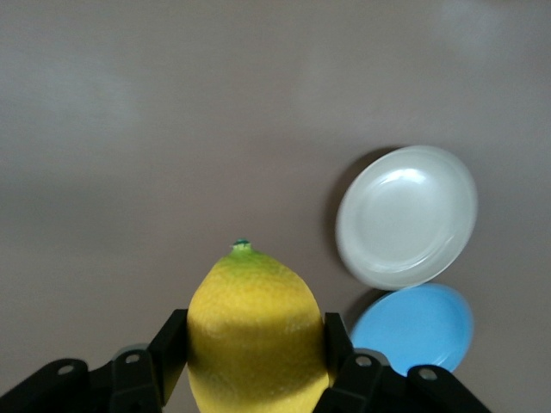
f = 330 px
* **nearer the camera, the beige plate @ (406,216) or the lemon @ (256,330):** the lemon
* **farther item, point (524,366) vs point (328,64):** point (524,366)
* **line length the lemon @ (256,330) to the beige plate @ (406,216):** 39.1 centimetres
* **point (295,248) z-depth:** 45.4 centimetres
